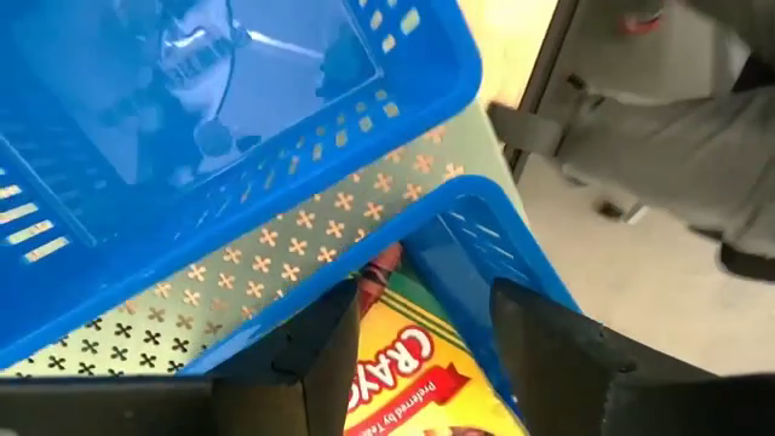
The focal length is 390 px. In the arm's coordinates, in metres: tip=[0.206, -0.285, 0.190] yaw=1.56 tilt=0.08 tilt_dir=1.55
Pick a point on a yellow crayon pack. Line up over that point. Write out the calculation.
Yellow crayon pack: pixel (406, 357)
Going straight down, the gripper lands at: (419, 266)
Error right in the picture ≈ -0.005 m
Error up in the picture ≈ -0.025 m
Picture right, in the arm's axes = (cos(yaw), sin(yaw)) = (cos(1.56), sin(1.56)) = (0.011, 1.000)
Picture up, in the arm's axes = (-sin(yaw), cos(yaw)) = (-1.000, 0.011)
Move = error right × picture right + error up × picture up = -0.005 × (0.011, 1.000) + (-0.025) × (-1.000, 0.011) = (0.025, -0.005) m
Target = tip + move = (0.206, -0.285) + (0.025, -0.005) = (0.231, -0.290) m
Length of the move = √(0.025² + (-0.005)²) = 0.025 m
Lined up before the move (within 0.02 m)? 0.025 ≥ 0.02, so no
